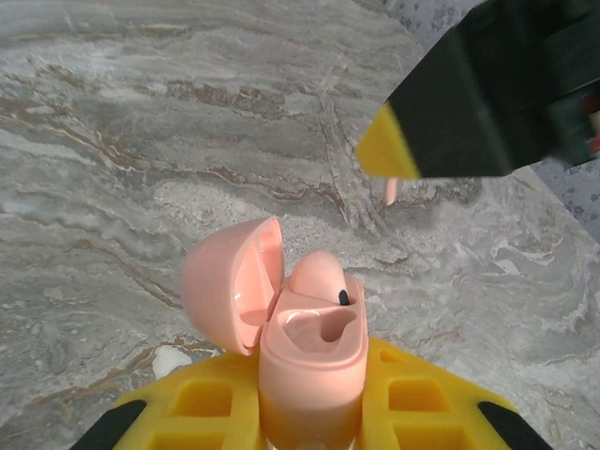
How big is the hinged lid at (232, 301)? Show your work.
True span ~ 2.5 cm
Opposite edges: (232, 226), (232, 351)
Span in the image = 351 - 226 = 125 px
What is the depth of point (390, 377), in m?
0.069
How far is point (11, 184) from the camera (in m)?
0.230
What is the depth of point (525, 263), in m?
0.425
